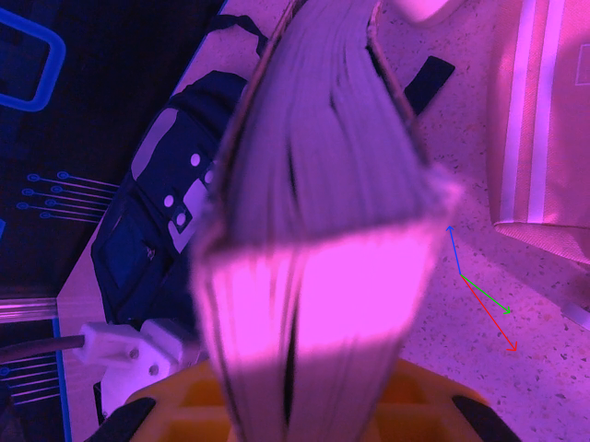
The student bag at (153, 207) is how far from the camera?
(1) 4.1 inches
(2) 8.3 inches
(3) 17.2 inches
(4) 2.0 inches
3
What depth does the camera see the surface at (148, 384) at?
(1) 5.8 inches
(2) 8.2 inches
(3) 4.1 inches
2
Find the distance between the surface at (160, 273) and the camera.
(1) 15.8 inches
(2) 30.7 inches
1
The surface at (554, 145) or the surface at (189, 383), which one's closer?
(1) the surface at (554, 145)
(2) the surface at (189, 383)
2
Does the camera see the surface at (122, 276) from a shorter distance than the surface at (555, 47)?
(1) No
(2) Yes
1
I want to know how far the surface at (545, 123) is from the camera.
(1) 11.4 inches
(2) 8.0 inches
2
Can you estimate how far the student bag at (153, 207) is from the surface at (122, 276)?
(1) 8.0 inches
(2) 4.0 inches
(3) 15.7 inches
2
